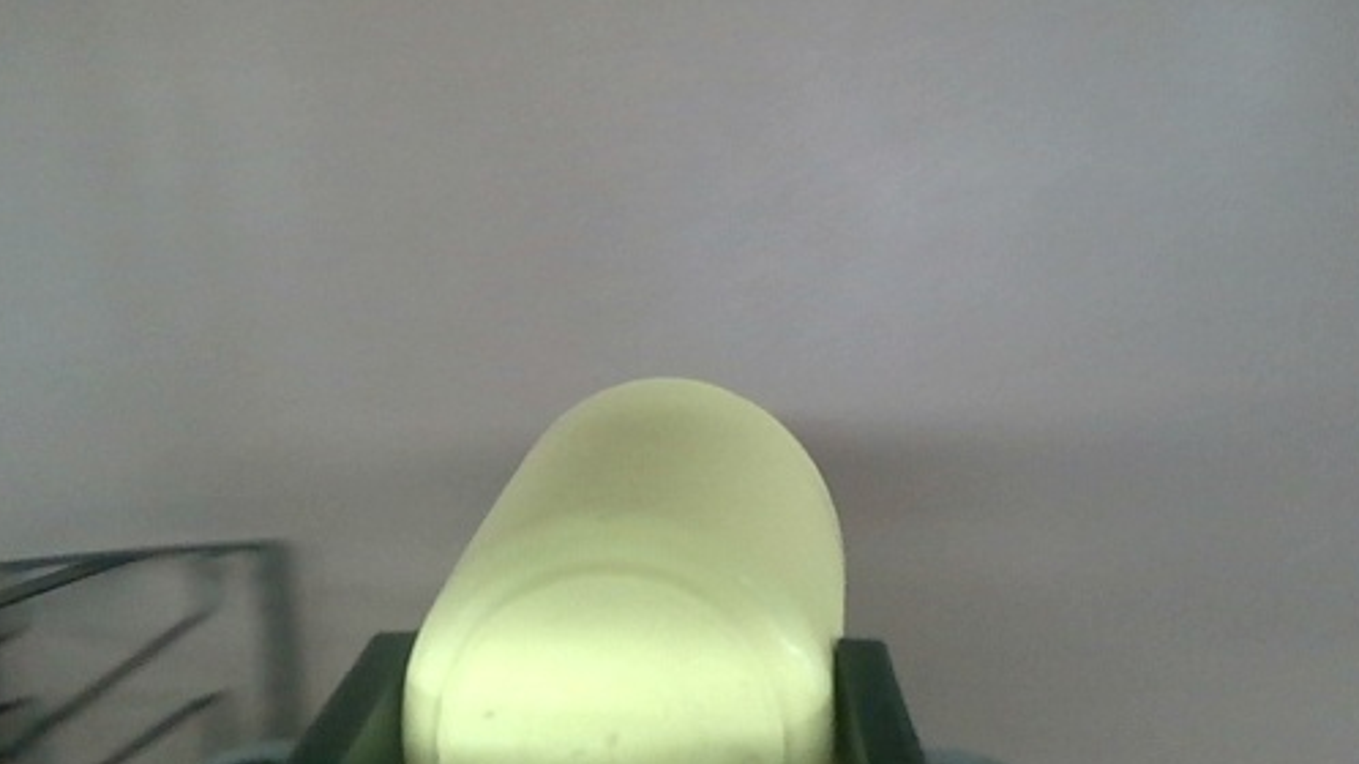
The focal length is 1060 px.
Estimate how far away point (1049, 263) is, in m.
0.36
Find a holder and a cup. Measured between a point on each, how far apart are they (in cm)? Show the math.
Holder: at (96, 642), depth ≈ 39.8 cm
Cup: at (645, 680), depth ≈ 12.8 cm
Difference in the image plane ≈ 23.9 cm
Depth difference = 39.8 - 12.8 = 27.0 cm
Straight-line distance = √(difference in the image plane² + depth difference²) = √(23.9² + 27.0²) = 36.1 cm
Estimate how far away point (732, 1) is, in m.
0.37
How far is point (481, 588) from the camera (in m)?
0.14
